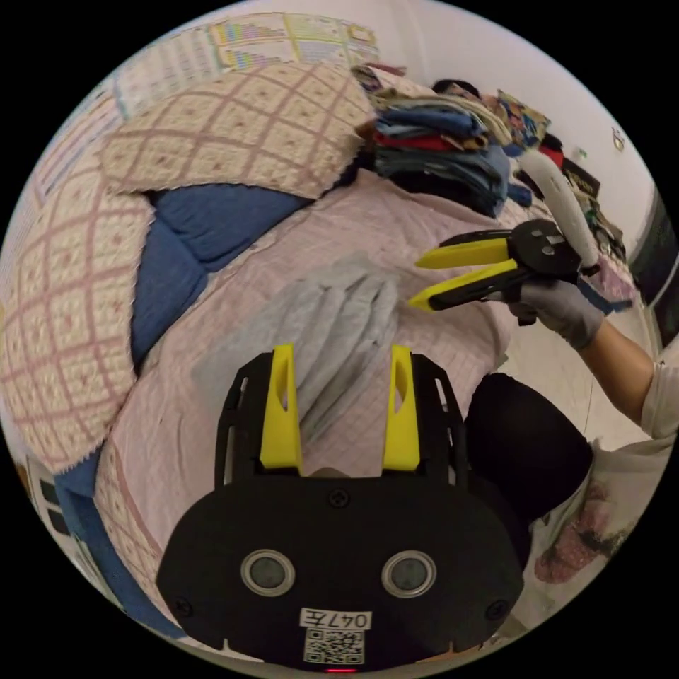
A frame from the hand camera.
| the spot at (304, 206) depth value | 78.6 cm. |
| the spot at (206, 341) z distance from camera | 53.0 cm. |
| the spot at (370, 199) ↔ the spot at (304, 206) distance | 30.4 cm. |
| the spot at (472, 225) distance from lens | 63.1 cm. |
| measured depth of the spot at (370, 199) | 75.8 cm. |
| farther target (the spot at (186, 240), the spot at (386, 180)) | The spot at (386, 180). |
